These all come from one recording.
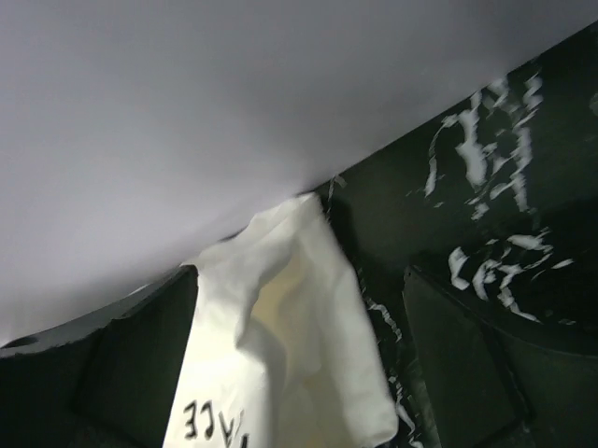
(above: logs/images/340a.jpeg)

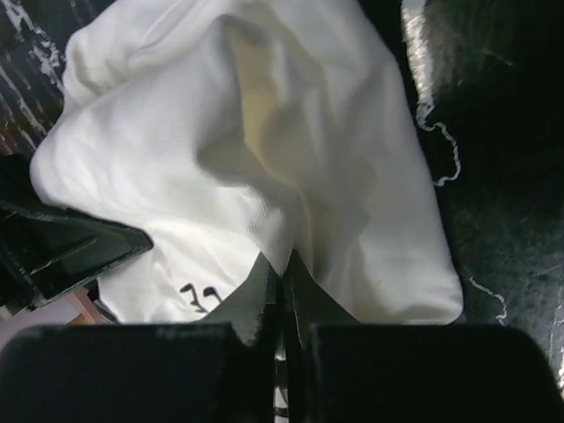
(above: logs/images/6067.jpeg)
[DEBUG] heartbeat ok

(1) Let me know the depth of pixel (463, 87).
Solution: ~10.2 centimetres
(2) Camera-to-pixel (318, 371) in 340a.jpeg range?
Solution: ~24.1 centimetres
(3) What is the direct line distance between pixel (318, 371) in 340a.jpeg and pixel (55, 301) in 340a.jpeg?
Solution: ~27.7 centimetres
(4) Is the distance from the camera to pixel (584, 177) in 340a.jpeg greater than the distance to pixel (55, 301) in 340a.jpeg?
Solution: nope
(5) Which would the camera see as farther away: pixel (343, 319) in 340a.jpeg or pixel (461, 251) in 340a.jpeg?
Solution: pixel (343, 319) in 340a.jpeg
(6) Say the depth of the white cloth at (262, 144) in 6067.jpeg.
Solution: ~13.3 centimetres
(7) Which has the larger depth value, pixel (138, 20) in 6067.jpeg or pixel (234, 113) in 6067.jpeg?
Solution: pixel (138, 20) in 6067.jpeg
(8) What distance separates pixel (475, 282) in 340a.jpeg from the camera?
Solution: ~18.1 centimetres
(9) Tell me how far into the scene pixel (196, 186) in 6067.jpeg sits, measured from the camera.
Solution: ~14.5 centimetres
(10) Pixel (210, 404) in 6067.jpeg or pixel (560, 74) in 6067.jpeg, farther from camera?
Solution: pixel (560, 74) in 6067.jpeg
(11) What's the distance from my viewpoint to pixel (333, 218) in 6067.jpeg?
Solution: ~14.1 centimetres
